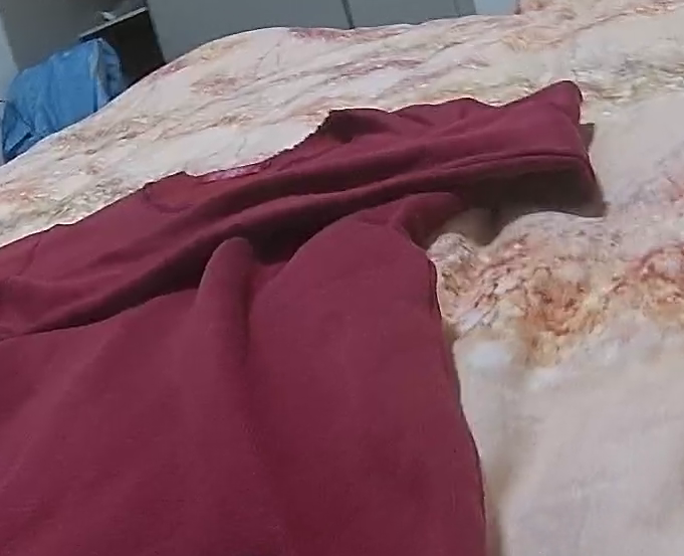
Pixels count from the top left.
is the point at (632, 98) further away than 90 cm from cam
No.
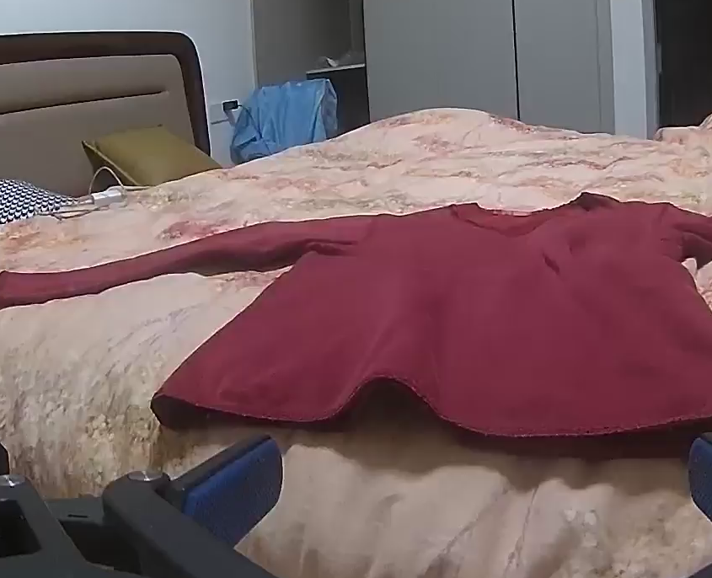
is the point at (190, 442) further away than 70 cm from cam
No.
